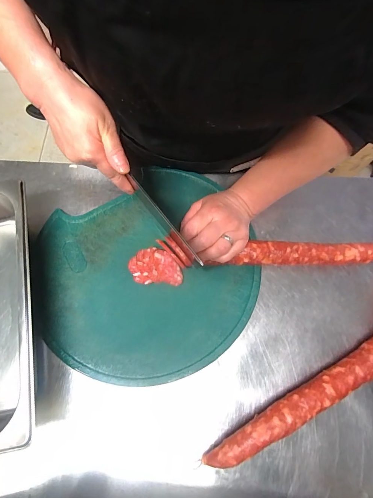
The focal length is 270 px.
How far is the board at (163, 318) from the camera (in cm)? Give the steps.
Endpoints: (33, 276), (260, 276)
True span ≈ 32.9 cm
Apparent span = 260 - 33 = 227 px
Depth = focal length × true span / apparent span = 270 × 32.9 / 227 = 39.1 cm
